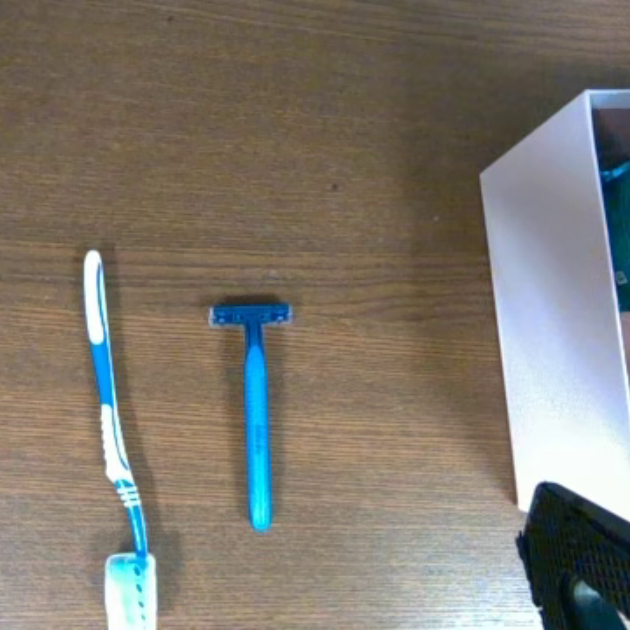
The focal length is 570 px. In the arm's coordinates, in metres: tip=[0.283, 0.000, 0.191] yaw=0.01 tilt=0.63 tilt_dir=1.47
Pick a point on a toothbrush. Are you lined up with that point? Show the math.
Toothbrush: pixel (132, 567)
Spot straight below the gripper: (220, 448)
Offset right in the picture ≈ -0.042 m
Offset up in the picture ≈ -0.057 m
Picture right, in the arm's axes = (cos(yaw), sin(yaw)) = (cos(0.01), sin(0.01)) = (1.000, 0.010)
Picture up, in the arm's axes = (-sin(yaw), cos(yaw)) = (-0.010, 1.000)
Move = offset right × picture right + offset up × picture up = -0.042 × (1.000, 0.010) + (-0.057) × (-0.010, 1.000) = (-0.041, -0.057) m
Goal = tip + move = (0.283, 0.000) + (-0.041, -0.057) = (0.242, -0.057) m
Distance to move = √((-0.041)² + (-0.057)²) = 0.070 m
Lined up (within 0.02 m)? 0.070 ≥ 0.02, so no
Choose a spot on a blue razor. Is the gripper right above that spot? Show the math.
Blue razor: pixel (251, 315)
Spot straight below the gripper: (220, 448)
Offset right in the picture ≈ 0.015 m
Offset up in the picture ≈ 0.068 m
Picture right, in the arm's axes = (cos(yaw), sin(yaw)) = (cos(0.01), sin(0.01)) = (1.000, 0.010)
Picture up, in the arm's axes = (-sin(yaw), cos(yaw)) = (-0.010, 1.000)
Move = offset right × picture right + offset up × picture up = 0.015 × (1.000, 0.010) + 0.068 × (-0.010, 1.000) = (0.014, 0.068) m
Goal = tip + move = (0.283, 0.000) + (0.014, 0.068) = (0.297, 0.068) m
Distance to move = √(0.014² + 0.068²) = 0.069 m
Lined up (within 0.02 m)? 0.069 ≥ 0.02, so no
